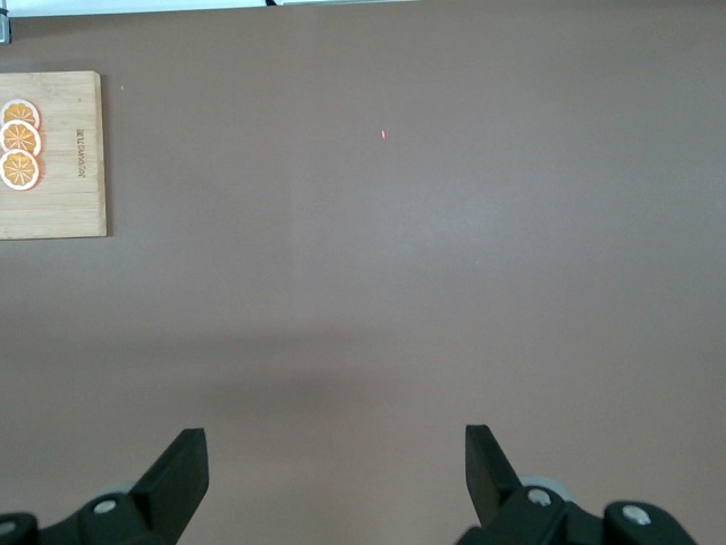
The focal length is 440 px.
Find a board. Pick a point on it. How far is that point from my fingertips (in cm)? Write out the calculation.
Where the fingertips would meet: at (336, 434), depth: about 16.4 cm
Board: at (64, 204), depth: about 63.5 cm
Forward = object depth - fingertip depth = 63.5 - 16.4 = 47.1 cm
Right of the fingertips: about -43.0 cm
Down from the fingertips: about -16.1 cm
Total distance = sqrt(forward^2 + right^2 + down^2) = sqrt(47.1^2 + (-43.0)^2 + (-16.1)^2) = 65.8 cm
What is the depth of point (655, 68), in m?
0.619
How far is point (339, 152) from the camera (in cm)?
63.5
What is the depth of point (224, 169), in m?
0.640
